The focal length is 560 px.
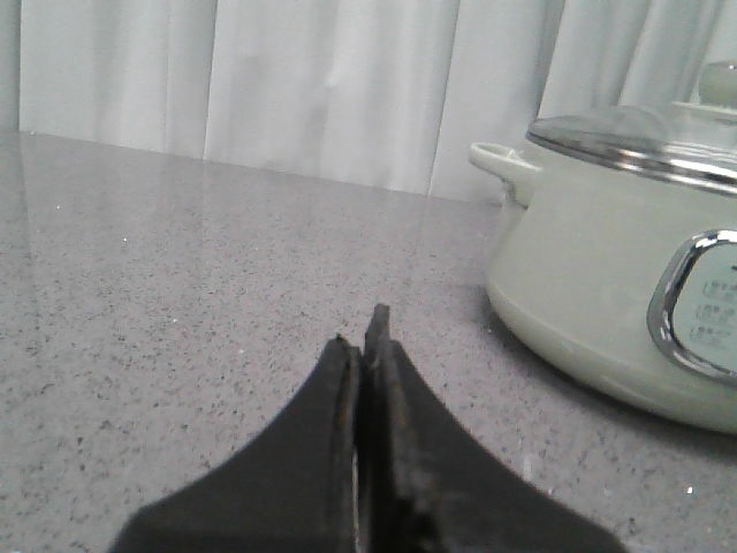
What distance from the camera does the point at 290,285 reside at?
42.4 centimetres

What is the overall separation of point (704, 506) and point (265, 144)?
25.26 inches

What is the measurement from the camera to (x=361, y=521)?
0.098 m

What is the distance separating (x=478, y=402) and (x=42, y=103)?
2.364 ft

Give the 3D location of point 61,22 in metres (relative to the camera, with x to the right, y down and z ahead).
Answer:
(-0.388, -0.288, 0.717)

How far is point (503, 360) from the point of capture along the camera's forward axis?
0.362m

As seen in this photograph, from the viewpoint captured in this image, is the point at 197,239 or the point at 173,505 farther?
the point at 197,239

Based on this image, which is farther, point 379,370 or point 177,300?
point 177,300

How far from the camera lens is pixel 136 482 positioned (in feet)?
0.729

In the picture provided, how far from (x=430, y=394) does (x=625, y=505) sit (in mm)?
208

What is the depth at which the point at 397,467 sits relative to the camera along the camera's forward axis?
7.4 centimetres

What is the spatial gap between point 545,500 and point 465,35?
715 mm

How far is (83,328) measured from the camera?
32.3 cm

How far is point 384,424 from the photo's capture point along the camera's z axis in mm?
92

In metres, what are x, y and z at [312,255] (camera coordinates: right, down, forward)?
(-0.050, 0.004, 0.492)

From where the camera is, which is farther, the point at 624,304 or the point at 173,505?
the point at 624,304

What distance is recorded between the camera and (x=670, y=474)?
0.278 metres

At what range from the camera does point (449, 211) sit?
2.359ft

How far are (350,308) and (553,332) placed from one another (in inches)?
5.58

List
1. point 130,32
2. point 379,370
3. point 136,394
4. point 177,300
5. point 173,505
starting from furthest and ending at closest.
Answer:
point 130,32, point 177,300, point 136,394, point 379,370, point 173,505

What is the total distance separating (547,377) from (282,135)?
525 mm

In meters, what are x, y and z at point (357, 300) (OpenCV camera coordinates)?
(-0.009, 0.036, 0.417)

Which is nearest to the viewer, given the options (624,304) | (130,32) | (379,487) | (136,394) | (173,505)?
(173,505)
